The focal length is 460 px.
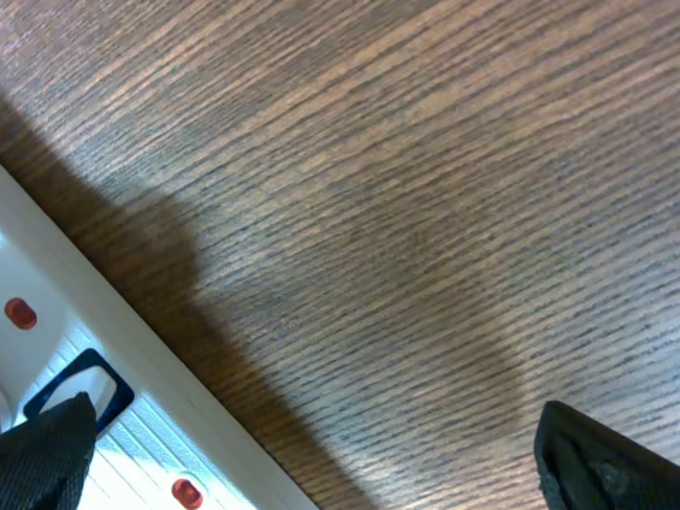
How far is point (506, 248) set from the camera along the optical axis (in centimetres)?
9.9

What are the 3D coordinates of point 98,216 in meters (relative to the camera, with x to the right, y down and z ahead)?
(-0.061, -0.010, 0.112)

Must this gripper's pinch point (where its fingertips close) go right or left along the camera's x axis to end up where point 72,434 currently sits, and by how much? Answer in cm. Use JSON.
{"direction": "left", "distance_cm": 4.6}

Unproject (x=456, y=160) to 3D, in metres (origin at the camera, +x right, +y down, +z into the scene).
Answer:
(0.024, -0.020, 0.097)

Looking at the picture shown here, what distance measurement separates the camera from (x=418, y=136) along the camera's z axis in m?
0.098

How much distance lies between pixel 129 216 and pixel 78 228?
1.5cm

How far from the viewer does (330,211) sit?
103mm

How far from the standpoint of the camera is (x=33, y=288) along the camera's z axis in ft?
0.331

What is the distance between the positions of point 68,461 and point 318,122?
83 mm

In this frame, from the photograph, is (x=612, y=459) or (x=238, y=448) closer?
(x=612, y=459)

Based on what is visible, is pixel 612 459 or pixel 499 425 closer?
pixel 612 459

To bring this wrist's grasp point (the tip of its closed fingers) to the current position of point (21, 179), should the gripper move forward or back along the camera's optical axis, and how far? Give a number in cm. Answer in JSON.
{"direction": "forward", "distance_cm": 1.9}

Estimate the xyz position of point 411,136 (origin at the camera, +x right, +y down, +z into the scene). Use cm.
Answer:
(1.5, -2.5, 9.8)

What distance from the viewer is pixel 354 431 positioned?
113 mm

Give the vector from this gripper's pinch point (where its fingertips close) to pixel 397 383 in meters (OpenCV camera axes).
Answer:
(0.019, -0.004, 0.014)

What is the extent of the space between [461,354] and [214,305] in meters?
0.059

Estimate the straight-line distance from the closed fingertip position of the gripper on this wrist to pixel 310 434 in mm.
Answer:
23

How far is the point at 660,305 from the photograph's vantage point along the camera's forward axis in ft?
0.319

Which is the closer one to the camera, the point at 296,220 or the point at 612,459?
the point at 612,459

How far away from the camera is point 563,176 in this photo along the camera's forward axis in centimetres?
9.5

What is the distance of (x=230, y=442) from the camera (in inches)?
4.30

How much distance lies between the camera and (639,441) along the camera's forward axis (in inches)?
4.07

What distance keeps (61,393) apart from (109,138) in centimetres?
6.0

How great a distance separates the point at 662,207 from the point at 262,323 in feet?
0.290
